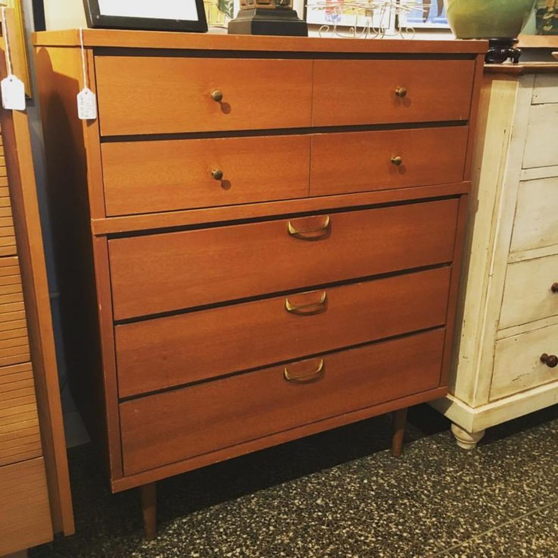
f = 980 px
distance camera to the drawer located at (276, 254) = 2.14 meters
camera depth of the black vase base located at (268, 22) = 2.11 meters
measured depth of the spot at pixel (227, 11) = 2.46 meters
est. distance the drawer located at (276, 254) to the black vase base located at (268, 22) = 0.50 meters
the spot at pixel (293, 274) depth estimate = 2.18 meters
